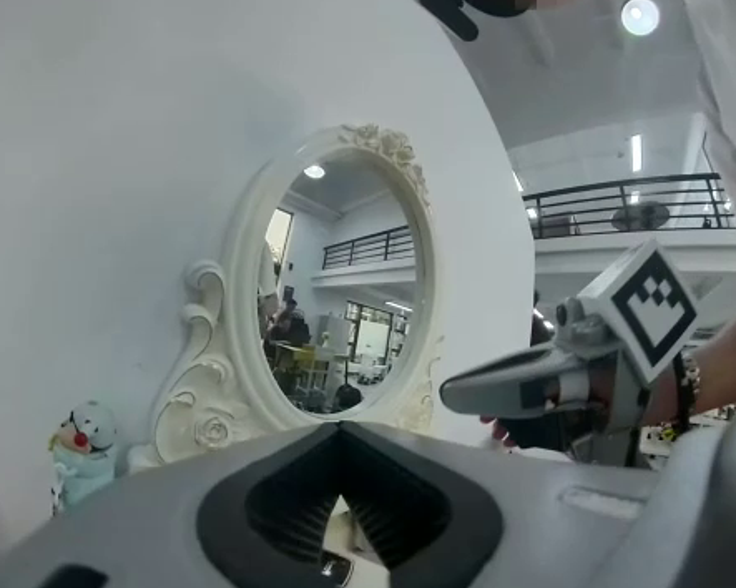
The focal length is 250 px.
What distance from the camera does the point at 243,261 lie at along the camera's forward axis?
331mm

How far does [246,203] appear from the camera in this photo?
34.2cm

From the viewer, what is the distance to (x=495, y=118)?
3.622 m

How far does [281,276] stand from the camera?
0.417 m

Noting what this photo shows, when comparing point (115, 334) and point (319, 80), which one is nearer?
point (115, 334)

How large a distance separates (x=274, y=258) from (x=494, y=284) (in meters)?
0.956

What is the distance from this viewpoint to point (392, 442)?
0.086m

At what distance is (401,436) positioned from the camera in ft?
0.306

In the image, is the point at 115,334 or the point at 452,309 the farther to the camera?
the point at 452,309

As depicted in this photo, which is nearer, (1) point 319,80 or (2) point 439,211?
(1) point 319,80

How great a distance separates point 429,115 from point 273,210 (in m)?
0.726

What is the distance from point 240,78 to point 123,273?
39.7 cm

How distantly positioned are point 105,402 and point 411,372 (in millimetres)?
614

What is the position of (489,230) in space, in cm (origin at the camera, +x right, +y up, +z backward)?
(52.6, 27.5, -104.3)

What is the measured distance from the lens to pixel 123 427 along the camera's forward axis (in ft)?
0.764

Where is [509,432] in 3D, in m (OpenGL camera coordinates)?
(0.121, -0.113, -0.183)

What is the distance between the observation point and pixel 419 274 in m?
0.699
